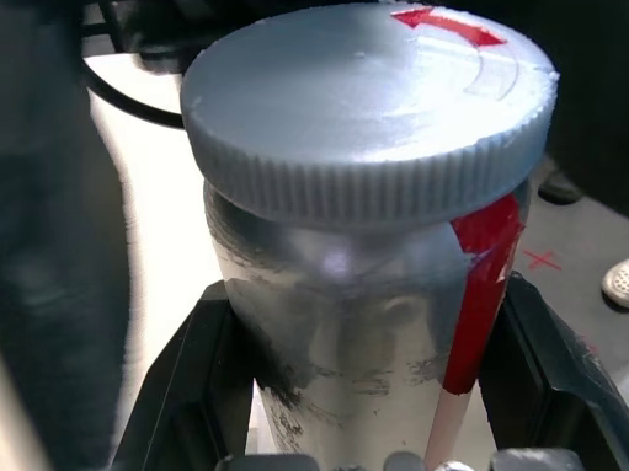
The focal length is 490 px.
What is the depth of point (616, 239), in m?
1.349
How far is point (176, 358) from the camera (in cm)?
9.9
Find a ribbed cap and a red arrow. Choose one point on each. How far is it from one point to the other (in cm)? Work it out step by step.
Ribbed cap: at (351, 116), depth ≈ 7.2 cm
Red arrow: at (479, 36), depth ≈ 8.5 cm
Offset in the image plane ≈ 2.9 cm
Depth offset = 8.5 − 7.2 = 1.3 cm
Distance = √(offset in the image plane² + depth offset²) = √(2.9² + 1.3²) = 3.2 cm
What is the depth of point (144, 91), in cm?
58.4
